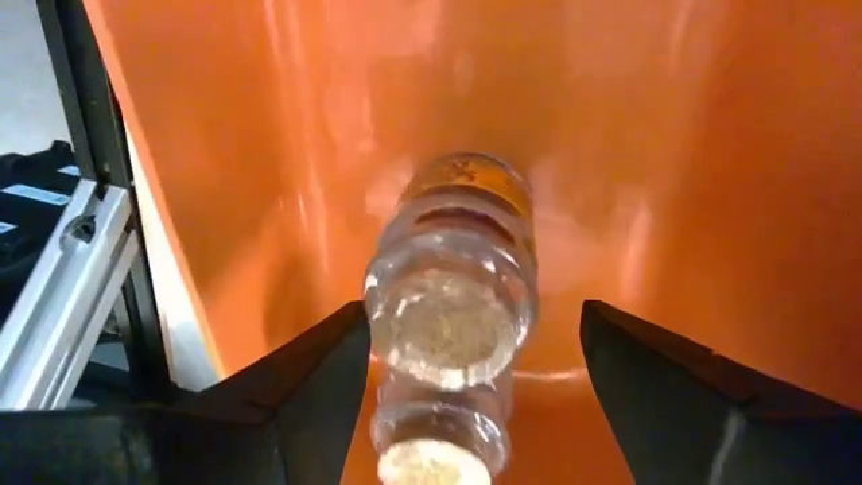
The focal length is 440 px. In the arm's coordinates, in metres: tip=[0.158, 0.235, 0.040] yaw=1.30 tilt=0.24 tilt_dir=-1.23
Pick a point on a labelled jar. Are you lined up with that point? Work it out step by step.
Labelled jar: pixel (450, 275)
Going straight down, the gripper lands at: (478, 317)
Offset right in the image ≈ -0.006 m
Offset up in the image ≈ 0.019 m
Image right, in the arm's axes = (cos(yaw), sin(yaw)) = (cos(1.30), sin(1.30)) = (0.267, 0.964)
Image up, in the arm's axes = (-sin(yaw), cos(yaw)) = (-0.964, 0.267)
Move = offset right × image right + offset up × image up = -0.006 × (0.267, 0.964) + 0.019 × (-0.964, 0.267) = (-0.020, -0.001) m
Target = tip + move = (0.158, 0.235) + (-0.020, -0.001) = (0.138, 0.234) m
Length of the move = √((-0.020)² + (-0.001)²) = 0.02002 m
Lined up (within 0.02 m)? 0.02002 ≥ 0.02, so no
